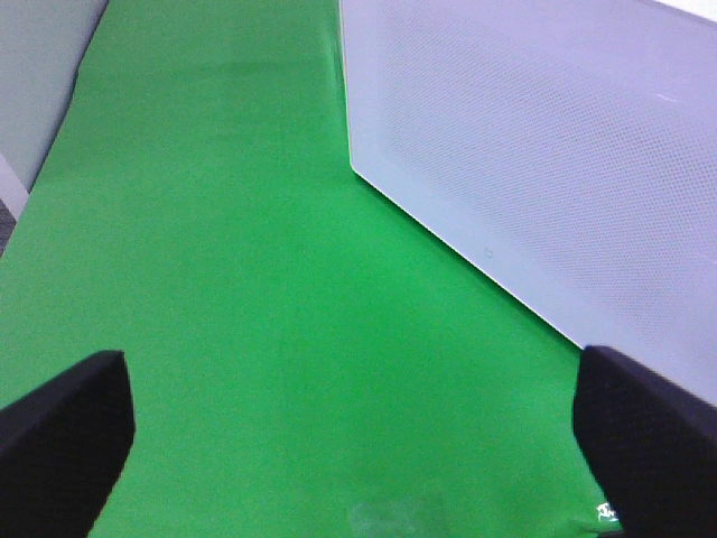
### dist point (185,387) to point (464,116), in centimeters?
27.8

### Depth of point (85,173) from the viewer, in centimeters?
57.1

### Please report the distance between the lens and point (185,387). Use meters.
0.410

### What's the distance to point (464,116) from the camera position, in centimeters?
37.0

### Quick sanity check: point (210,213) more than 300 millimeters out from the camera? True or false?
True

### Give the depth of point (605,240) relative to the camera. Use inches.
12.9

